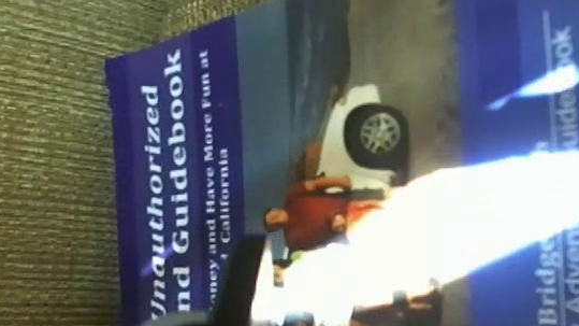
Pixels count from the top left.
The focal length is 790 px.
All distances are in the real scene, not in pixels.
Next, the distance between the spot at (219, 46) and the spot at (549, 119). No need to be exact. Don't use digits. five inches
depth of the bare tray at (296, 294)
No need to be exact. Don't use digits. can't see any bare tray
Pick the nearer of the spot at (385, 224) and the spot at (229, 45). the spot at (385, 224)
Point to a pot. no pot in view
